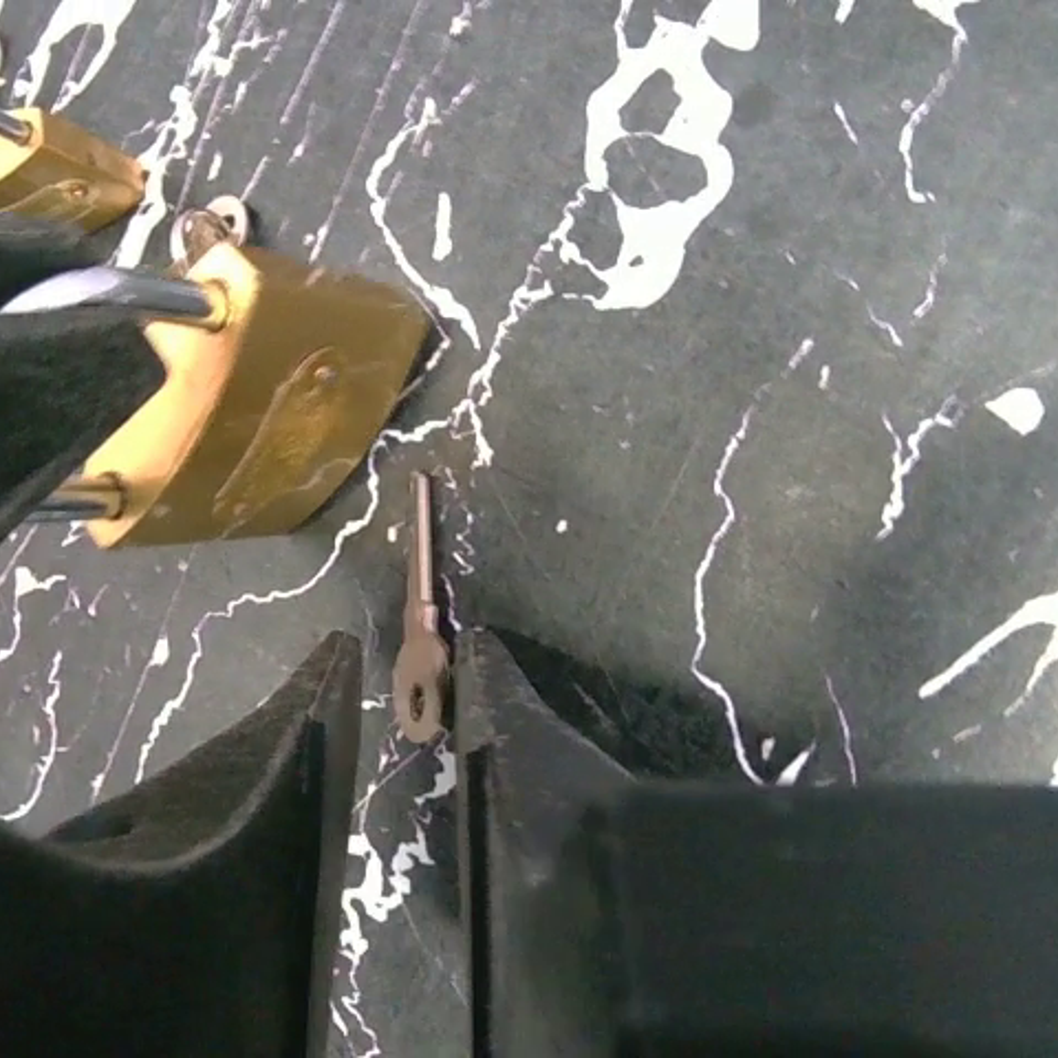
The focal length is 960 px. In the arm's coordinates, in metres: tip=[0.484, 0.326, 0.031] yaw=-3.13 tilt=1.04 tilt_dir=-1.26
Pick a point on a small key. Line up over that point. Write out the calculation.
Small key: pixel (424, 651)
Spot straight below the gripper: (425, 650)
Error right in the image ≈ -0.001 m
Error up in the image ≈ 0.000 m
Image right, in the arm's axes = (cos(yaw), sin(yaw)) = (cos(-3.13), sin(-3.13)) = (-1.000, -0.012)
Image up, in the arm's axes = (-sin(yaw), cos(yaw)) = (0.012, -1.000)
Move = error right · image right + error up · image up = -0.001 · (-1.000, -0.012) + 0.000 · (0.012, -1.000) = (0.001, 0.000) m
Target = tip + move = (0.484, 0.326) + (0.001, 0.000) = (0.485, 0.326) m
Distance to move = √(0.001² + 0.000²) = 0.001 m
Lined up before moving (within 0.02 m)? 0.001 < 0.02, so yes
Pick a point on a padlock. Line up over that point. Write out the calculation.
Padlock: pixel (230, 457)
Spot straight below the gripper: (425, 650)
Error right in the image ≈ -0.016 m
Error up in the image ≈ 0.028 m
Image right, in the arm's axes = (cos(yaw), sin(yaw)) = (cos(-3.13), sin(-3.13)) = (-1.000, -0.012)
Image up, in the arm's axes = (-sin(yaw), cos(yaw)) = (0.012, -1.000)
Move = error right · image right + error up · image up = -0.016 · (-1.000, -0.012) + 0.028 · (0.012, -1.000) = (0.016, -0.028) m
Target = tip + move = (0.484, 0.326) + (0.016, -0.028) = (0.500, 0.298) m
Distance to move = √(0.016² + (-0.028)²) = 0.032 m
Lined up before moving (within 0.02 m)? 0.032 ≥ 0.02, so no
